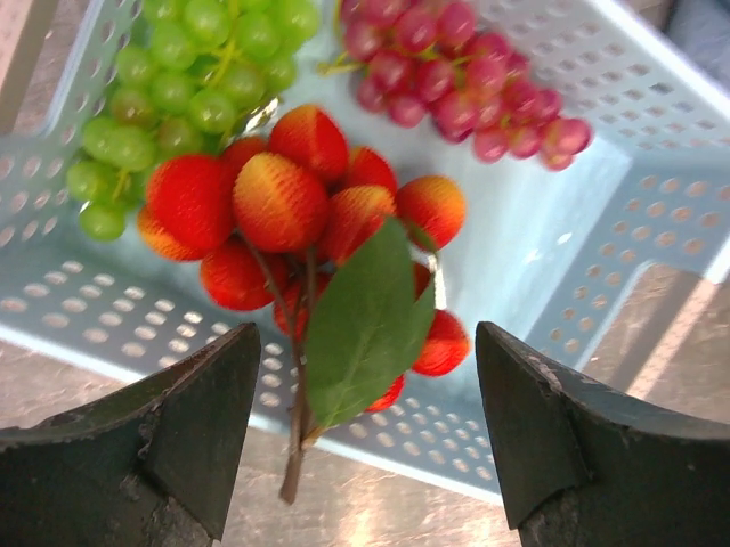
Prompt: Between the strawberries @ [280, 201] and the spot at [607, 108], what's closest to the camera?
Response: The strawberries @ [280, 201], by the look of it.

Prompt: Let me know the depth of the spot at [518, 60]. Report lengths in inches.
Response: Around 8.4 inches.

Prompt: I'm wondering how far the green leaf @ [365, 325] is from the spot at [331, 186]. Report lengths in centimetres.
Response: Close to 6.5 centimetres.

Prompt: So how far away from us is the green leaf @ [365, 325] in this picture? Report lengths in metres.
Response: Looks like 0.156 metres.

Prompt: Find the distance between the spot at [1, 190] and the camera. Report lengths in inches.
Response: I'd say 6.1 inches.

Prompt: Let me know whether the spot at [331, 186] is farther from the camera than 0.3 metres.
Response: nope

